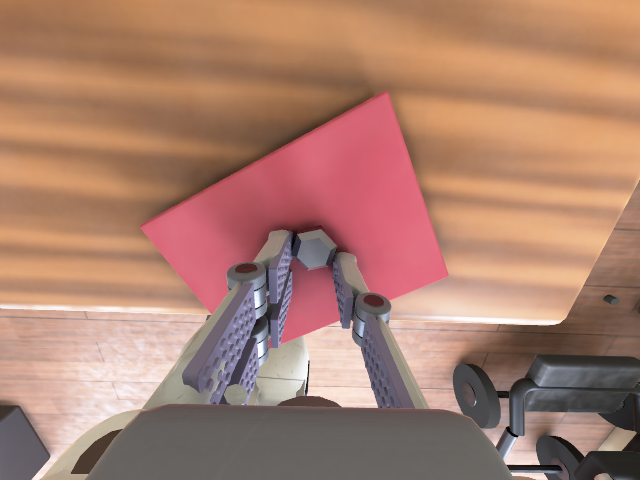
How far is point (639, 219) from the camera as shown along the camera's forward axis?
0.954 meters

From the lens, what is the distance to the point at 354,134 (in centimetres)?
12.1

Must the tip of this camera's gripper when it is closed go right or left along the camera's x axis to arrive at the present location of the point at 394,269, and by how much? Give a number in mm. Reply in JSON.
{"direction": "right", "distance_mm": 53}

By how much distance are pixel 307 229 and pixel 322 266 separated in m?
0.024

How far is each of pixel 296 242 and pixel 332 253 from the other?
0.022 meters

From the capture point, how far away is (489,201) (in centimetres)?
15.5

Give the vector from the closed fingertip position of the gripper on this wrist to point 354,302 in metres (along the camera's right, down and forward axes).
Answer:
(0.021, 0.008, -0.022)

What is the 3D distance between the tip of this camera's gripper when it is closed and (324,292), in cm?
2.9

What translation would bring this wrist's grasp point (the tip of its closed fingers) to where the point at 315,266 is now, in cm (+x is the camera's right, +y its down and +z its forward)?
(0.2, -0.6, 0.4)

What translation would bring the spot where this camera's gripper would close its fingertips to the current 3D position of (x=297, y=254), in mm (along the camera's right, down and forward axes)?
(-9, -14, 1)

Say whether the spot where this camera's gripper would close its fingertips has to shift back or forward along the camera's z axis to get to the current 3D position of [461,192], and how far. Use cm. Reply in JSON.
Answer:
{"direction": "forward", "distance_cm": 2.2}

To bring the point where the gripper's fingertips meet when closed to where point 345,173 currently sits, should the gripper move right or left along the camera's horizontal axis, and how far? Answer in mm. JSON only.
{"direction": "right", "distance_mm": 19}

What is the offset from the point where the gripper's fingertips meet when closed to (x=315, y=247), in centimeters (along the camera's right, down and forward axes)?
(0.2, -1.8, 0.0)

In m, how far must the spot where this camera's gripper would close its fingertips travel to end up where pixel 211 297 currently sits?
0.076

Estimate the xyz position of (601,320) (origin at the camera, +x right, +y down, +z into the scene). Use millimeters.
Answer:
(1400, 400, 1142)

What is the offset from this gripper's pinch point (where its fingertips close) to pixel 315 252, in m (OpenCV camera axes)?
(0.002, -0.015, 0.001)

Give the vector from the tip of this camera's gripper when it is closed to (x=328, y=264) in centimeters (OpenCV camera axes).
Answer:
(0.9, -0.7, 0.6)

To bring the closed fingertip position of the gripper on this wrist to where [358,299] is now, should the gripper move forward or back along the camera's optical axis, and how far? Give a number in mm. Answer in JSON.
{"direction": "back", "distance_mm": 33}

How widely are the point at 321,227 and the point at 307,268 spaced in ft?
0.085

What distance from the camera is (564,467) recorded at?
1.320 meters
